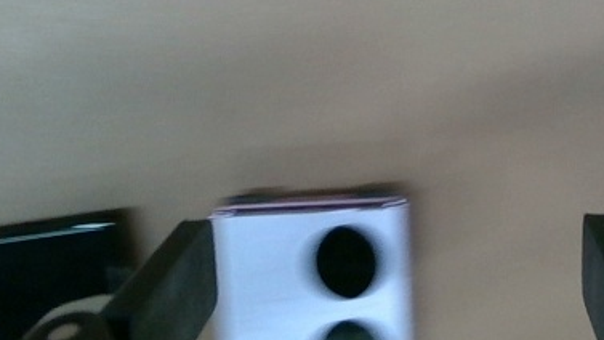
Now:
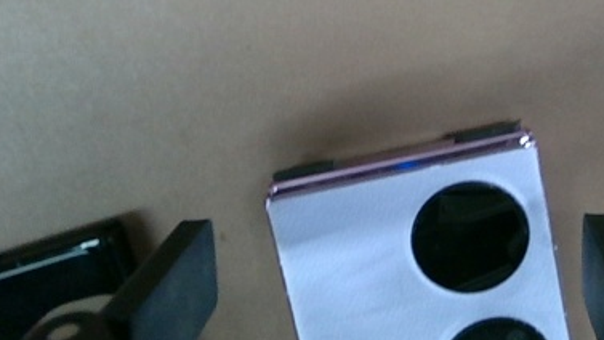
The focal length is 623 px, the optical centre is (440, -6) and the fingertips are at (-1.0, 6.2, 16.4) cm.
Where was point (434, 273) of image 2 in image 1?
[321, 283]
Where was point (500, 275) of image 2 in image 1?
[364, 291]
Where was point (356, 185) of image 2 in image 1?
[280, 216]
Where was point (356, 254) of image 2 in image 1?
[272, 262]
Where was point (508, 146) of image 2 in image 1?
[383, 206]
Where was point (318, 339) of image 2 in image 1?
[239, 314]
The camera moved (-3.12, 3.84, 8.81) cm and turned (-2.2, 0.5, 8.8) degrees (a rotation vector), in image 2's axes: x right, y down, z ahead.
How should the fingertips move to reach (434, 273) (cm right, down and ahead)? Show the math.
Match in image 1: (321, 283)
Lens distortion: small
Corrected for the turn = (321, 283) rotated by (2.2, -0.5, -8.8) degrees = (361, 270)
Disparity in x = 361 - 434 = -73 px
Pixels from centre = 361 - 440 = -79 px
Depth = (focal length × move right - pixels from centre × move ahead) / disparity = (623 × (-3.12) - (-79) × 8.81) / (-73) = (-1943.76 - (-695.99)) / (-73) = -1247.77 / (-73) = 17.1 cm
Right of the camera = (x - centre x) × depth / focal length = (434 - 440) × 17.1 / 623 = -0.2 cm
Down from the camera = (y - centre y) × depth / focal length = (273 - (-6)) × 17.1 / 623 = 7.7 cm
From the fingertips = (right, down, depth) - fingertips = (-0.2, 7.7, 17.1) - (-1.0, 6.2, 16.4) = (0.8, 1.5, 0.7) cm
Between the fingers? maybe
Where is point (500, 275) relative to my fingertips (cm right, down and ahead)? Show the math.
Match in image 1: (364, 291)
Lens distortion: small
Corrected for the turn = (364, 291) rotated by (2.2, -0.5, -8.8) degrees = (404, 271)
Disparity in x = 404 - 500 = -96 px
Pixels from centre = 404 - 440 = -36 px
Depth = (focal length × move right - pixels from centre × move ahead) / disparity = (623 × (-3.12) - (-36) × 8.81) / (-96) = (-1943.76 - (-317.16)) / (-96) = -1626.6 / (-96) = 16.9 cm
Right of the camera = (x - centre x) × depth / focal length = (500 - 440) × 16.9 / 623 = 1.6 cm
Down from the camera = (y - centre y) × depth / focal length = (275 - (-6)) × 16.9 / 623 = 7.6 cm
From the fingertips = (right, down, depth) - fingertips = (1.6, 7.6, 16.9) - (-1.0, 6.2, 16.4) = (2.6, 1.4, 0.5) cm
Between the fingers? maybe
